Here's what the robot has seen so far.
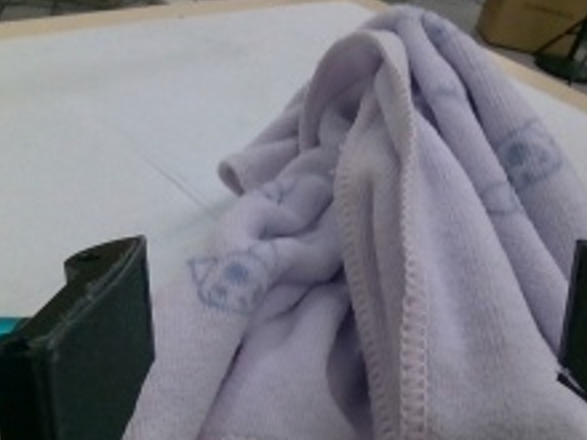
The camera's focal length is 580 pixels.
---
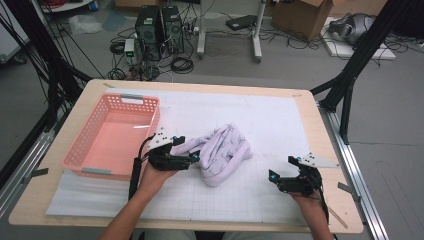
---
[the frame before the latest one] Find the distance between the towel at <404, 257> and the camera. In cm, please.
10.9
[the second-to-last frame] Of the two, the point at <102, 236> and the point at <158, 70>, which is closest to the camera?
point at <102, 236>
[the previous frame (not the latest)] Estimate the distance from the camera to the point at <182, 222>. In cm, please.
25.0
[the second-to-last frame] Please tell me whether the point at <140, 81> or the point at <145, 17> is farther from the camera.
point at <145, 17>
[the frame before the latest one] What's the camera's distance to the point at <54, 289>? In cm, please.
20.6
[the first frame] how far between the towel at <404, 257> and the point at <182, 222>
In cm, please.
15.6
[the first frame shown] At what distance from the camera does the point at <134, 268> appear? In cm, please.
9.1
